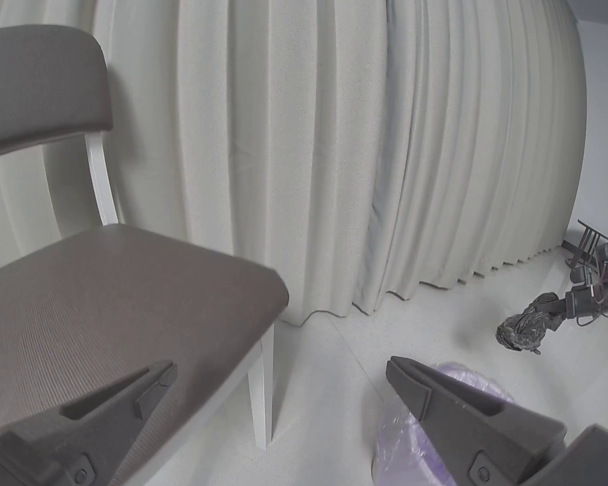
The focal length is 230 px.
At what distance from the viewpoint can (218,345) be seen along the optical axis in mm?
131

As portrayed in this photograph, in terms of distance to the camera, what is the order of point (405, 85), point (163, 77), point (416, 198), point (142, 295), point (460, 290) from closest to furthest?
point (142, 295) → point (163, 77) → point (405, 85) → point (416, 198) → point (460, 290)

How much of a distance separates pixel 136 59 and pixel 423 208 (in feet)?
3.044

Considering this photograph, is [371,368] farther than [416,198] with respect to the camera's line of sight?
No

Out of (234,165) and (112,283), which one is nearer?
(112,283)

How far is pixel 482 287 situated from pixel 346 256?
3.031ft

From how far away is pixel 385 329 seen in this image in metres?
0.760

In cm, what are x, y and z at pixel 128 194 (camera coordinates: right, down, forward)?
(-36.7, -10.7, 39.0)

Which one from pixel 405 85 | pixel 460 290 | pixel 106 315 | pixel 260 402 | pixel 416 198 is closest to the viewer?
pixel 106 315

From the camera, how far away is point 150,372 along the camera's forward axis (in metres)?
0.068

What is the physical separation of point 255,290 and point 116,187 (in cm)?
41.3

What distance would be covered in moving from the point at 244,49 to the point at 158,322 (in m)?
0.549

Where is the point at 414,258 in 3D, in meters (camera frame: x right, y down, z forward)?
(0.428, 0.058, 0.842)

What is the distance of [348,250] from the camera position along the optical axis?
689 millimetres

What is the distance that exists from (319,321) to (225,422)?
0.451 metres

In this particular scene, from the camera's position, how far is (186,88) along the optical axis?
16.47 inches

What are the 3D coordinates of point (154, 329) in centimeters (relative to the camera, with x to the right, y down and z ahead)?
(-10.2, 6.0, 13.0)

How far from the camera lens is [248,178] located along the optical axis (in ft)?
1.728

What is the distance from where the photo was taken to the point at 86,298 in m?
0.141

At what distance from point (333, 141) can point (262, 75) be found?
24.4 centimetres

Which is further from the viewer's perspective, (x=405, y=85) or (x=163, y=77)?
(x=405, y=85)

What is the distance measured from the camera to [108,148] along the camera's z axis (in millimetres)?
323

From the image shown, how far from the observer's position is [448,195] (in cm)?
82.4
